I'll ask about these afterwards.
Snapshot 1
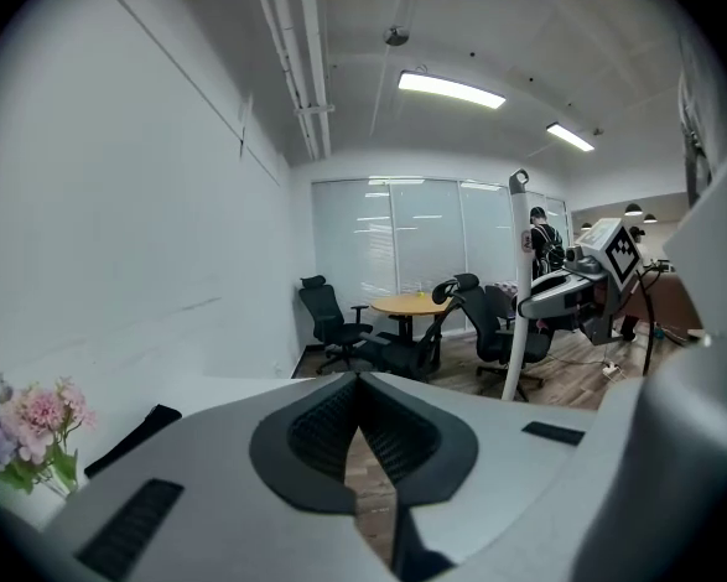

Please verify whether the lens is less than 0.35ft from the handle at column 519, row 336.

No

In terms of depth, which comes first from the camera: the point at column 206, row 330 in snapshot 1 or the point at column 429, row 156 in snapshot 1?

The point at column 206, row 330 in snapshot 1

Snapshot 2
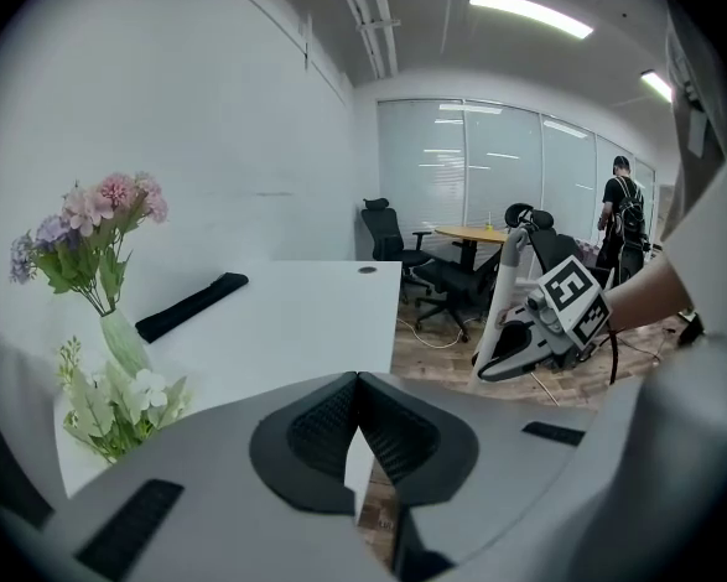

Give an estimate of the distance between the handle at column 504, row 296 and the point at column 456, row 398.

About 0.6ft

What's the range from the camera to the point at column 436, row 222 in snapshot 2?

About 7.5ft

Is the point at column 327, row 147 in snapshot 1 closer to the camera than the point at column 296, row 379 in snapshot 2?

No

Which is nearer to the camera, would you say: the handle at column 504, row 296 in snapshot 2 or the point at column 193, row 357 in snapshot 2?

The handle at column 504, row 296 in snapshot 2

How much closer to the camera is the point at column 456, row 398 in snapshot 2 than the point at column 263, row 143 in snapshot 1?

4.1ft

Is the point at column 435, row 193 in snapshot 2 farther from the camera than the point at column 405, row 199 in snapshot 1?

No

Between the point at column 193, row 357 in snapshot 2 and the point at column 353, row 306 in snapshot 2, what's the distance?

About 1.1ft

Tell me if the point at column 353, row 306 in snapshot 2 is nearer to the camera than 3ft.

Yes

